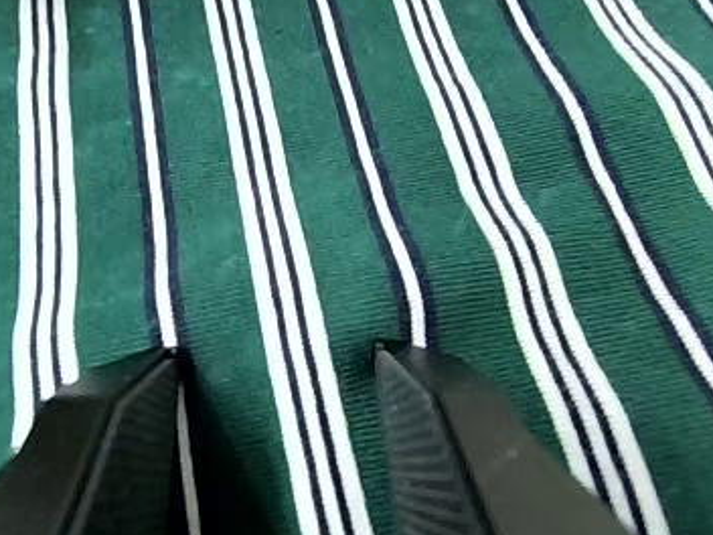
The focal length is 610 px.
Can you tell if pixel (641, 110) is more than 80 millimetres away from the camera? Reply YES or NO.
YES
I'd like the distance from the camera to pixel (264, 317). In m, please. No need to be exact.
0.10 metres
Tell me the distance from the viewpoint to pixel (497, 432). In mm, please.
70 millimetres
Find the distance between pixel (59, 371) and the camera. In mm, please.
96 millimetres
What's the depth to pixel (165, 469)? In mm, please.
81 millimetres
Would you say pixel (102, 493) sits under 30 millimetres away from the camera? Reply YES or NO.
NO
